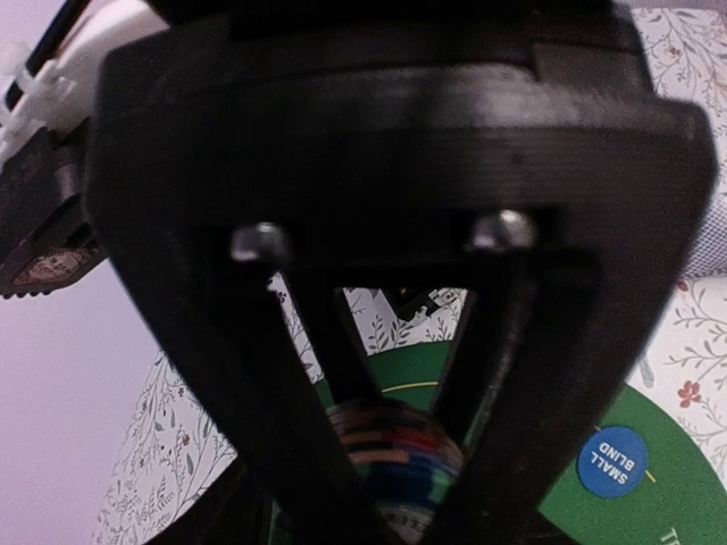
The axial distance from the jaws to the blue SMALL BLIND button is 60 millimetres.
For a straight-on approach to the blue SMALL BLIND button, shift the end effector 164 millimetres to the right and 107 millimetres down.
